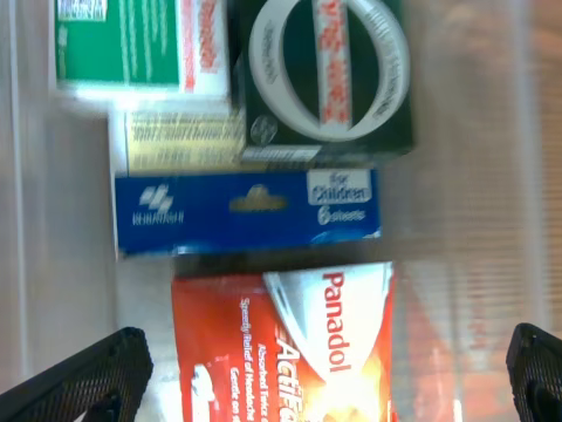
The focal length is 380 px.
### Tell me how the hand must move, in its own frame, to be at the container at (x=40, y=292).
left: 4.5 inches, down: 1.0 inches and forward: 2.1 inches

